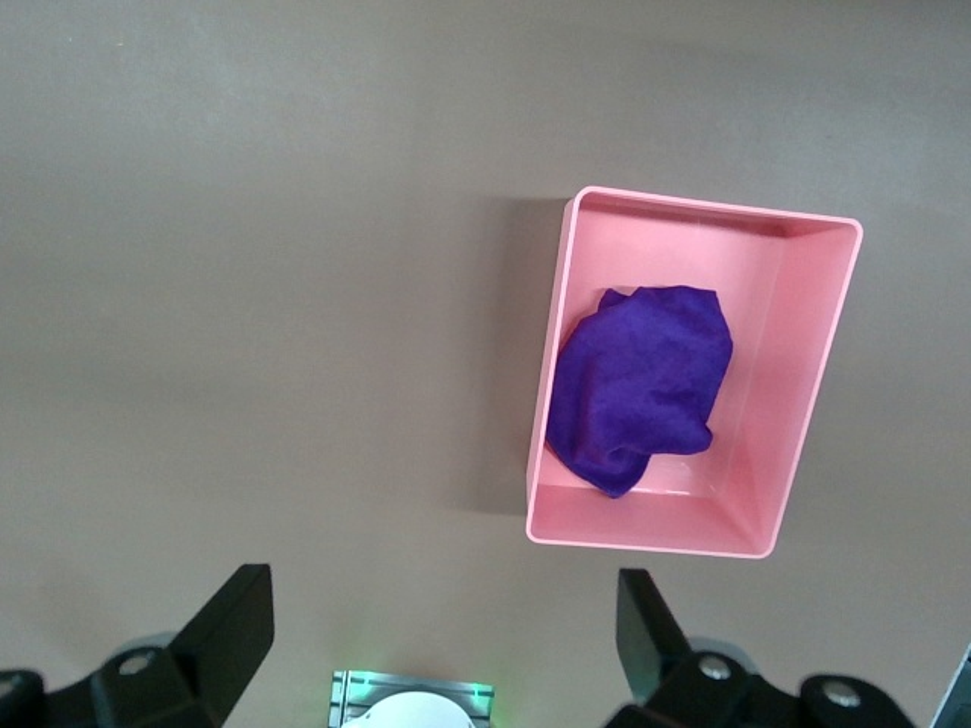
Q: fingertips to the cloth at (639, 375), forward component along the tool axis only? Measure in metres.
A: 0.419m
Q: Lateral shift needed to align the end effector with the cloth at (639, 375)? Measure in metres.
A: 0.163m to the right
